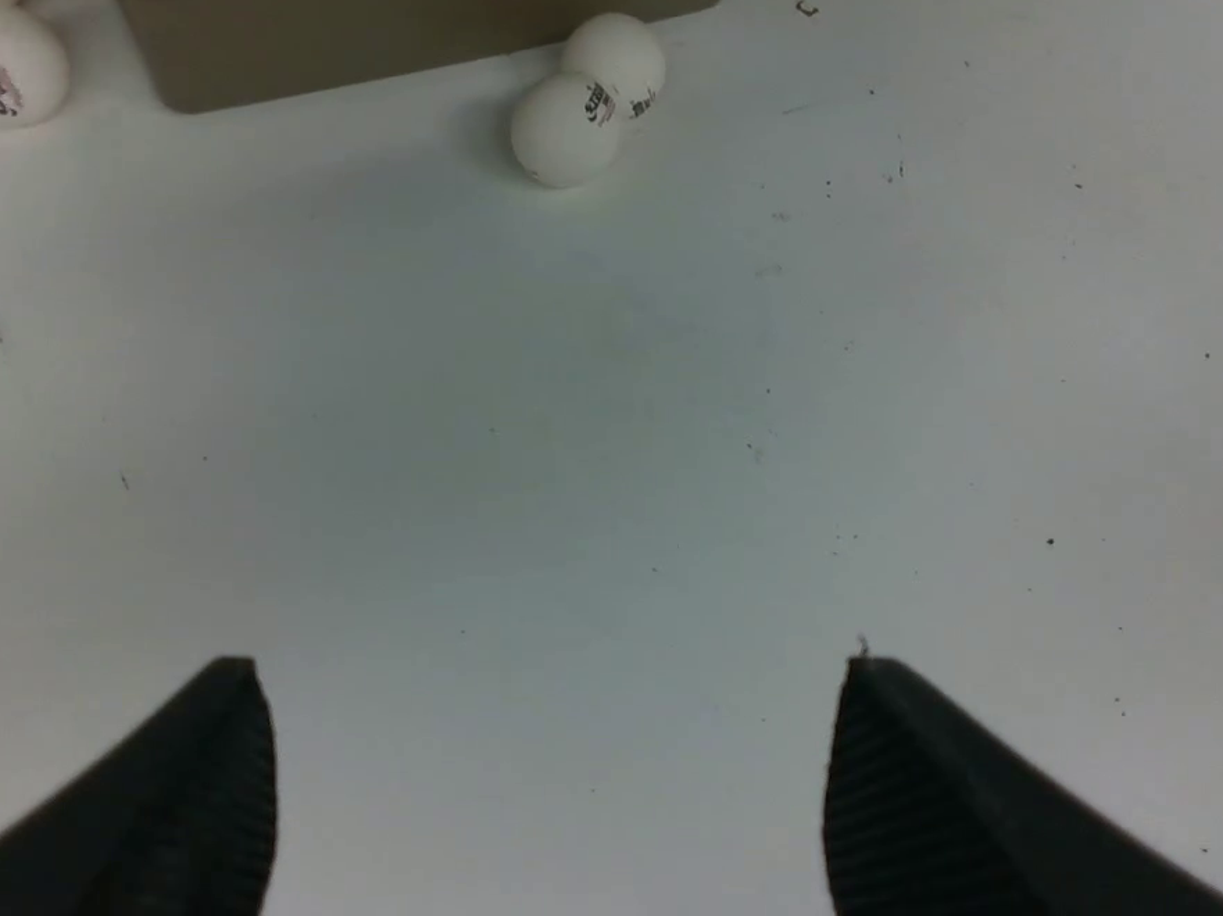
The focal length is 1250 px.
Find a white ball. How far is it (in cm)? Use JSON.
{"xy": [611, 46], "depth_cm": 46.1}
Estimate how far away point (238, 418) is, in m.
0.39
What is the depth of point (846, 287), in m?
0.46
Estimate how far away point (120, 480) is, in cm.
36.9
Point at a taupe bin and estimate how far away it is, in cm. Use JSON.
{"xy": [290, 4], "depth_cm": 40.9}
